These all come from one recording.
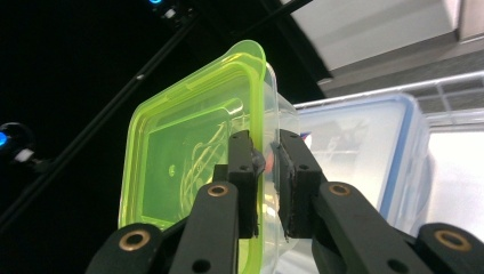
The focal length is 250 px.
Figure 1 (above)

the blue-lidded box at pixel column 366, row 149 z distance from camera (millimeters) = 172
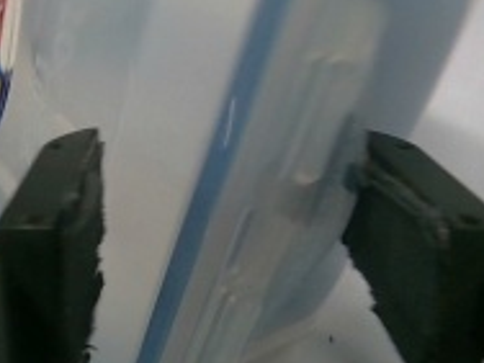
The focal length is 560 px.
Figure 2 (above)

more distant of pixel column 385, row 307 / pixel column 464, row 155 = pixel column 464, row 155
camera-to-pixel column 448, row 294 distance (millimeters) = 75
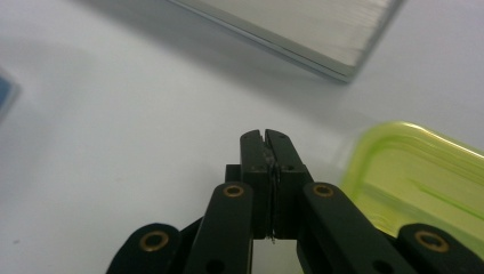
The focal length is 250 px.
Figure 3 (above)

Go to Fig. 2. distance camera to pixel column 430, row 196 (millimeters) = 80
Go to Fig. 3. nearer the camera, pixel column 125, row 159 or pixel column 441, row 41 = pixel column 125, row 159
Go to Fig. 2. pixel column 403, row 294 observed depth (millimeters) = 83
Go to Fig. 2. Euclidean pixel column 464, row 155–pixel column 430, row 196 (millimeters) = 97
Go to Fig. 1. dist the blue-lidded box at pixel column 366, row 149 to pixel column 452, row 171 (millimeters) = 74
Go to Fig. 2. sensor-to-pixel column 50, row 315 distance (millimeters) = 67
